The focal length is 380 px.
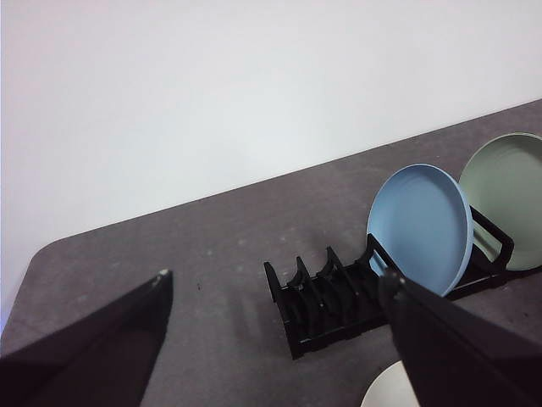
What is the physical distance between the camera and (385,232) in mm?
614

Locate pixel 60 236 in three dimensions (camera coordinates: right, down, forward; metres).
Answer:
(-0.489, 0.072, 0.873)

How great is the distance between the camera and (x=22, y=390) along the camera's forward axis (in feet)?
0.208

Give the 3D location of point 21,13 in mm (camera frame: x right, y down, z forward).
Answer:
(-437, -325, 654)

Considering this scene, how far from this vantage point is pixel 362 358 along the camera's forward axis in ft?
1.707

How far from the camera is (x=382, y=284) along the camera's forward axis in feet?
0.439

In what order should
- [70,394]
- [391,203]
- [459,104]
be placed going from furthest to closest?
[459,104] → [391,203] → [70,394]

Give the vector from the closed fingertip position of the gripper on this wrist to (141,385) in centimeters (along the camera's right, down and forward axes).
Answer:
(-3.7, 2.3, -2.7)

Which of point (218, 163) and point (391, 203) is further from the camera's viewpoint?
point (218, 163)

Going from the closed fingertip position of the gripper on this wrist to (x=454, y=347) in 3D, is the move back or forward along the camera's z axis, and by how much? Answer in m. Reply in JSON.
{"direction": "back", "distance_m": 0.044}

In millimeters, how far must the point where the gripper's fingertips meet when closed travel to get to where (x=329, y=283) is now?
481

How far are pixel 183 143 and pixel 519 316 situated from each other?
68.0cm

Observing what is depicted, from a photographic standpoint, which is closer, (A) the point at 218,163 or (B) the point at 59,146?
(B) the point at 59,146

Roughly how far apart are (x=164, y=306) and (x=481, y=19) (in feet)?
3.165

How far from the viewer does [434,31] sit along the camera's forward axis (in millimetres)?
833

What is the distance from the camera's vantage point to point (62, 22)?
67.5 cm

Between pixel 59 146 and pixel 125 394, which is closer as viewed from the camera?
pixel 125 394

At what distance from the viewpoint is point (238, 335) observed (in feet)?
1.912

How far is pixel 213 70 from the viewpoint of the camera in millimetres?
774

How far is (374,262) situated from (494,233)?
0.575 feet

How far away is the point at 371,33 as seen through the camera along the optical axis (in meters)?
0.805

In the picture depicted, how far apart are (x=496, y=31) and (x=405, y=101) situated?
9.45 inches

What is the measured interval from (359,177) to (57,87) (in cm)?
63.2

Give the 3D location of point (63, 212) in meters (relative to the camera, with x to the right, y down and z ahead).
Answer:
(-0.466, 0.018, 0.845)

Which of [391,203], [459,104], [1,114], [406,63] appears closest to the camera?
[391,203]

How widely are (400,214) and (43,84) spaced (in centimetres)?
67.5

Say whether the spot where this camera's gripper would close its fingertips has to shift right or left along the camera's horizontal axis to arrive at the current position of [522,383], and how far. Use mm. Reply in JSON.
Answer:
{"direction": "right", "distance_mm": 44}
